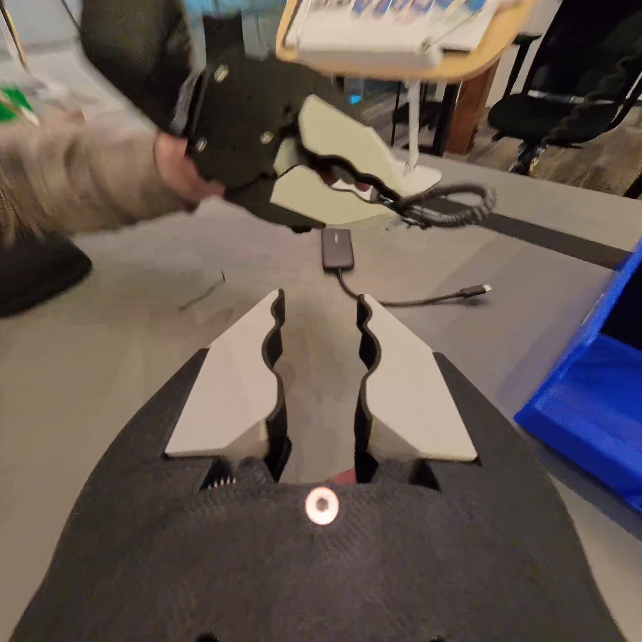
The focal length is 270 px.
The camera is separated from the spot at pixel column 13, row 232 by 288 millimetres.
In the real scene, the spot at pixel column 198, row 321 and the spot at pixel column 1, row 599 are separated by 231 millimetres, point to point.
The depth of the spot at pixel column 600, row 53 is 1281 millimetres.
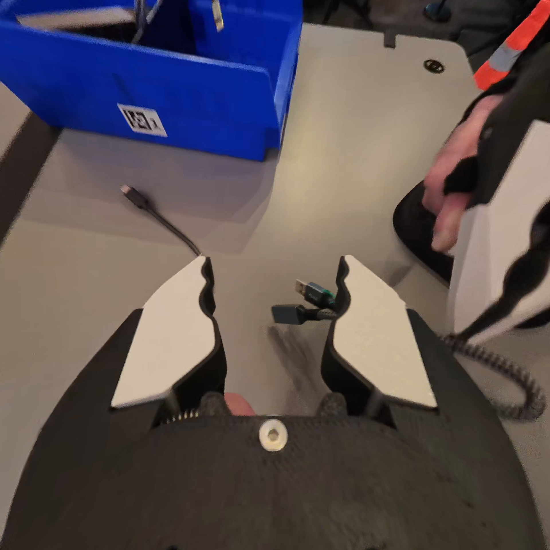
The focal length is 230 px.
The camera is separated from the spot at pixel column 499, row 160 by 103 millimetres.
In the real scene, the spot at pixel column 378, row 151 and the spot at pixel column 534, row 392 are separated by 296 millimetres, point to point.
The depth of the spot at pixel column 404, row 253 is 254 millimetres.
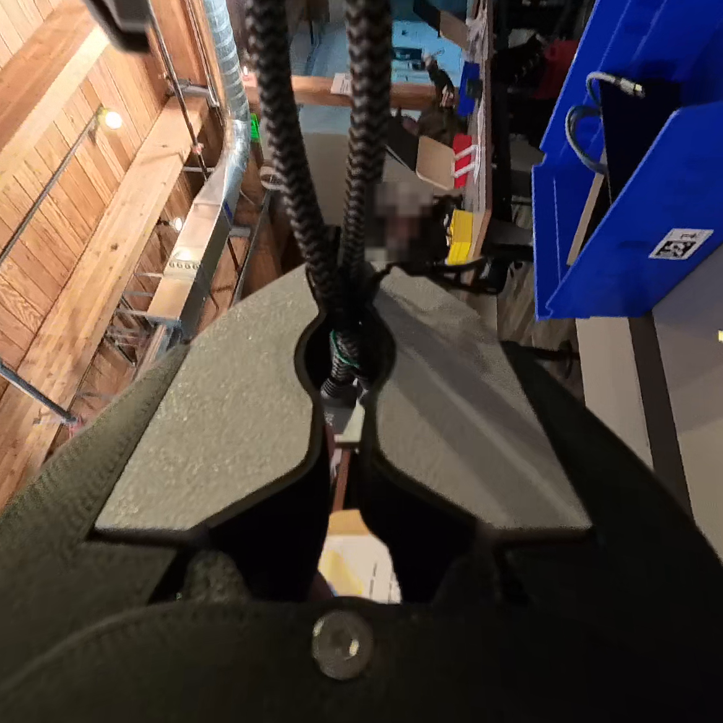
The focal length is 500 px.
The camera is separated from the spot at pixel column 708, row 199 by 337 millimetres.
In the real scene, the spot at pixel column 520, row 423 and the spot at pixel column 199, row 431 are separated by 49 millimetres, point to point.
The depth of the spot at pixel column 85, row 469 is 72 millimetres.
